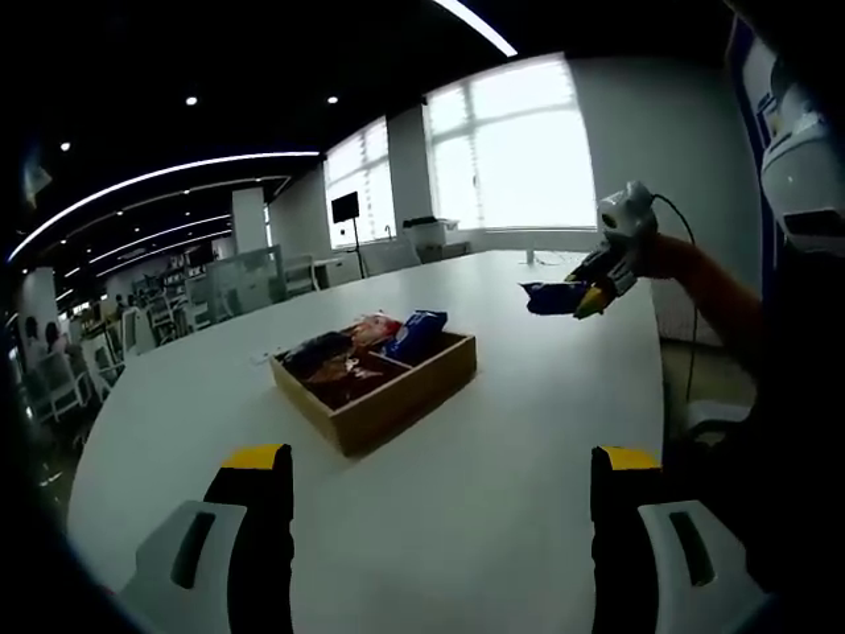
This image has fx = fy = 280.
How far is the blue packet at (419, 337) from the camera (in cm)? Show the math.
True size: about 4.0 cm
Opposite edges: (404, 324), (428, 345)
Size in pixels = sqrt((428 - 404)^2 + (345 - 324)^2) = 32 px
Distance from the camera = focal length * true size / size in pixels = 280 * 4.0 / 32 = 35.0 cm
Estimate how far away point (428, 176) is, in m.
2.784
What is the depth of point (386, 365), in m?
0.300
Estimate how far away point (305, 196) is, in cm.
451.5
